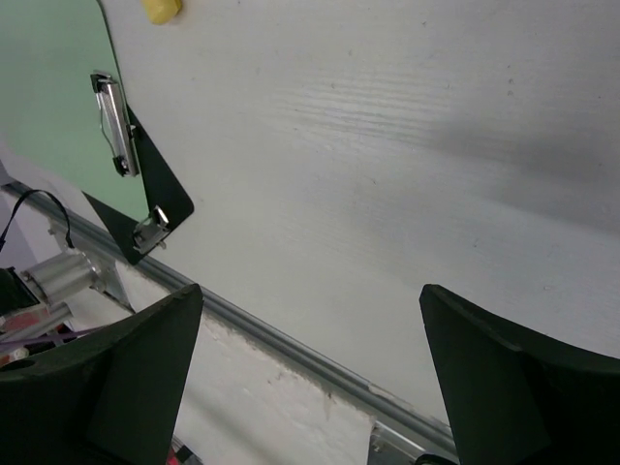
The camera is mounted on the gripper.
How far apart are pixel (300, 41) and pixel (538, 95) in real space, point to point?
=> About 120 millimetres.
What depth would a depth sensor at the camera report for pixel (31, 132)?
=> It's about 473 millimetres away.
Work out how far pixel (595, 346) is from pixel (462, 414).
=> About 122 millimetres, straight-line.
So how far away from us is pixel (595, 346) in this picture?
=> 185 millimetres from the camera.
